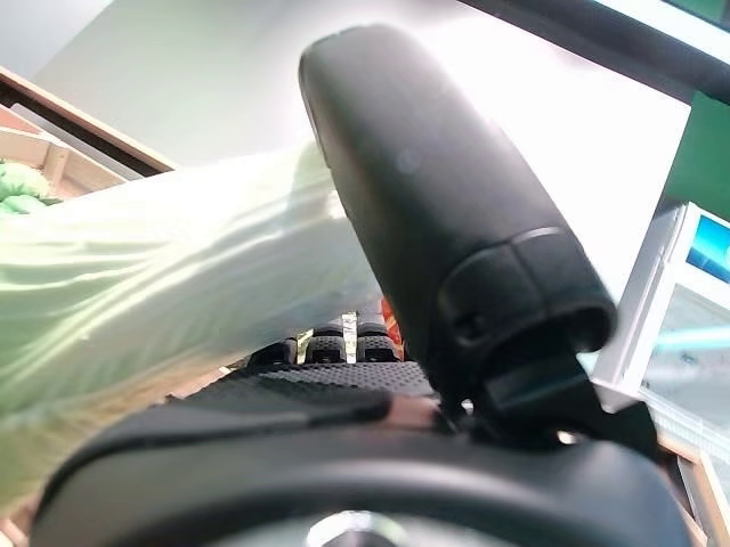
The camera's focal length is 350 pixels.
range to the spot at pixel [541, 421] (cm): 6
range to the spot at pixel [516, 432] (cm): 6
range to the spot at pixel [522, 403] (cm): 5
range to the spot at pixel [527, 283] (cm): 5
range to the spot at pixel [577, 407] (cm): 6
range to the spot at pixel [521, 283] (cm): 5
